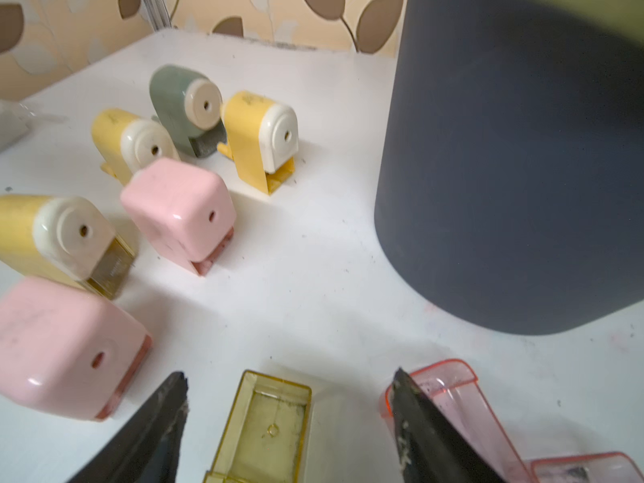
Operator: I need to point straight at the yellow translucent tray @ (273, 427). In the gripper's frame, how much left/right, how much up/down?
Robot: Go 1.1 centimeters to the left and 9.0 centimeters down.
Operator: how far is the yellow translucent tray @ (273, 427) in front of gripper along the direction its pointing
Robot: Roughly 4.1 centimeters ahead of the tips.
